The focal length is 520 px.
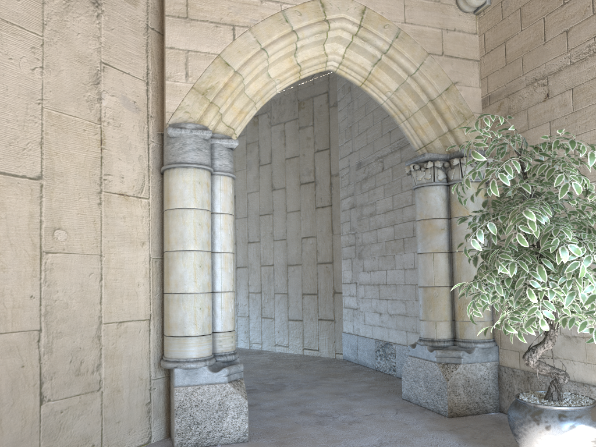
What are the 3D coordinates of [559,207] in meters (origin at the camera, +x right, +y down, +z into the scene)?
(1.19, -0.18, 2.35)

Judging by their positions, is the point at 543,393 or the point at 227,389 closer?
the point at 543,393

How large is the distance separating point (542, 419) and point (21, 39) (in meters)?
2.83

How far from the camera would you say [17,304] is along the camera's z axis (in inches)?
87.8

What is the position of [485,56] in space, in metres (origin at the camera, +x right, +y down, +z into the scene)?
(1.28, -1.31, 3.53)

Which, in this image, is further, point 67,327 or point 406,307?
point 406,307

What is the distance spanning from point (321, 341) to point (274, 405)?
2.42 metres

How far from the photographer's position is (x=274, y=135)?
6.73 m

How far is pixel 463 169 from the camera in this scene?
343cm

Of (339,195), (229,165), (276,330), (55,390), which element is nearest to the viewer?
(55,390)

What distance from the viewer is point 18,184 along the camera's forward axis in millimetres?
2262

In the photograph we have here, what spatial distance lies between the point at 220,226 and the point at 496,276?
61.9 inches

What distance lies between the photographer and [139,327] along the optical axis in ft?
9.23

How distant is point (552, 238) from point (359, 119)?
3.57 meters

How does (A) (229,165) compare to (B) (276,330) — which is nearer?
(A) (229,165)

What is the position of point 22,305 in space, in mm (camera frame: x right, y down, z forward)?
(-1202, 252, 2249)

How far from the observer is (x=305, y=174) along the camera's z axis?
6.33m

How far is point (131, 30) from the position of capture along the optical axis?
287cm

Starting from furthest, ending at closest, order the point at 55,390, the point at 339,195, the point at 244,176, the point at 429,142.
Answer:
the point at 244,176
the point at 339,195
the point at 429,142
the point at 55,390

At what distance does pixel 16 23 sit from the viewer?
229cm

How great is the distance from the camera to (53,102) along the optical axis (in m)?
2.43

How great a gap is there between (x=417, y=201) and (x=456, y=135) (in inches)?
20.0

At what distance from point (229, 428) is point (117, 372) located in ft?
2.19
